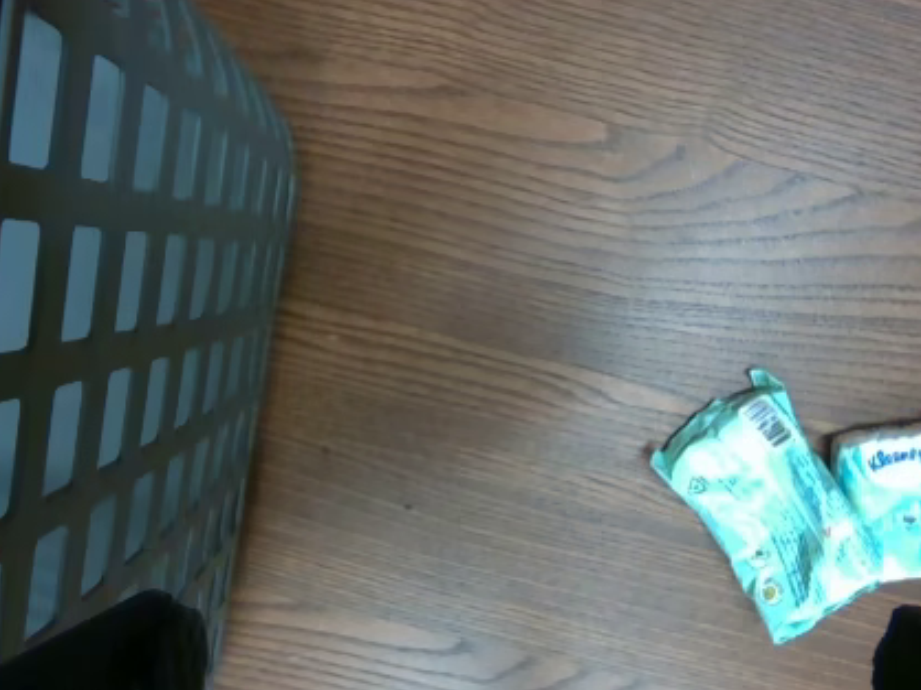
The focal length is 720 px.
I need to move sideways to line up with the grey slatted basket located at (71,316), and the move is 10.1 cm to the left.
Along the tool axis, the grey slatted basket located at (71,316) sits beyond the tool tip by 7.5 cm.
